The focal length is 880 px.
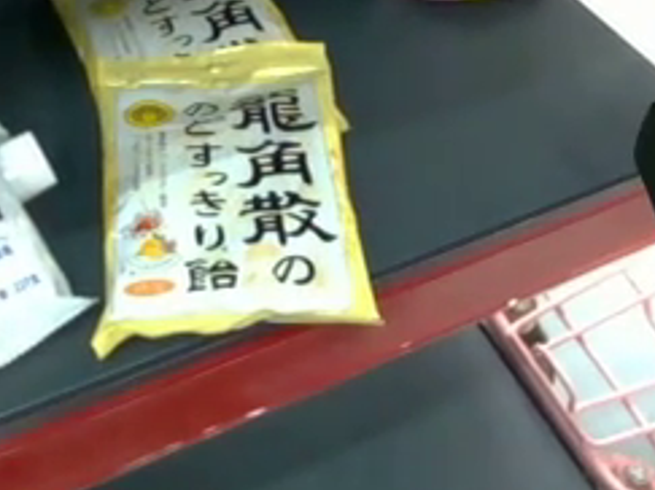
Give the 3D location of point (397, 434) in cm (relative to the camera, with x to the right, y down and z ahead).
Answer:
(6.0, 17.0, 82.3)

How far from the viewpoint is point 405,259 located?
45.1cm

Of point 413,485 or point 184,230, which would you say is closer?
point 184,230

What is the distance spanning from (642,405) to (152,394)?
2.263 ft

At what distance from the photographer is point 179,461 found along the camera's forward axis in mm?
788

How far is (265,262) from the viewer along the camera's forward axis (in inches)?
16.32

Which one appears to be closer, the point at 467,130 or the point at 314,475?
the point at 467,130

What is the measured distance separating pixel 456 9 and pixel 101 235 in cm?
28.9

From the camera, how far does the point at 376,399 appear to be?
840 millimetres

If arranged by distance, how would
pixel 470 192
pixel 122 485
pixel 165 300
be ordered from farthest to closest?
1. pixel 122 485
2. pixel 470 192
3. pixel 165 300

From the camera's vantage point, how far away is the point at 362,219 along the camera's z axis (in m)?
0.464

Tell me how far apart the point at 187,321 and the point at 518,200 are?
19.4 cm

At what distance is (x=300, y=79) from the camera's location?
502 mm

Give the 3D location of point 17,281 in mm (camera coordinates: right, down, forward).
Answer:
(-144, 17, 399)

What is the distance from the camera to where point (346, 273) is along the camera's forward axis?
0.420 m

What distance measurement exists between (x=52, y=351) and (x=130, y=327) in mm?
38

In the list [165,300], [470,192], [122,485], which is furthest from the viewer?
[122,485]

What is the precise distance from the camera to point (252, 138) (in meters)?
0.465

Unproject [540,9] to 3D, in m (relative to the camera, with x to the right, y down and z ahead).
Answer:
(0.139, -0.156, 0.590)

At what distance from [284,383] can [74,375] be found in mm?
102

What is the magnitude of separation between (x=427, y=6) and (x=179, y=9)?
6.53 inches

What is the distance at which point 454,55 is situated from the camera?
1.827ft

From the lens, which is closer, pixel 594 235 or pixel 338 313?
pixel 338 313
